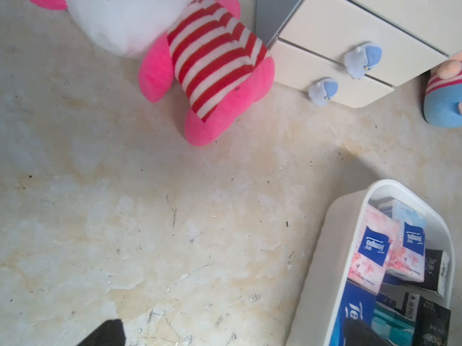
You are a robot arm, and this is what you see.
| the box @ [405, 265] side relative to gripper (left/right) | right |
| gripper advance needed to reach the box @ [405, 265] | 0.130 m |
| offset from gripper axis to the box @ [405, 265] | right by 0.179 m, down by 0.084 m |
